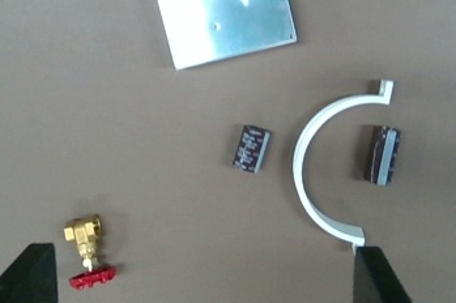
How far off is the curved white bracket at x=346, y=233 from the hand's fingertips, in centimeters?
43.3
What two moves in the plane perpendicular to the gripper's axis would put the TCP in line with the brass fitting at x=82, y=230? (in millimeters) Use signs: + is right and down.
[-163, 138]
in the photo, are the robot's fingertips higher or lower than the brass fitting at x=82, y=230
lower
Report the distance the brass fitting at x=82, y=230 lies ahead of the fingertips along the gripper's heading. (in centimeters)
39.1
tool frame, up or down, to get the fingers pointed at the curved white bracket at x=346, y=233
down
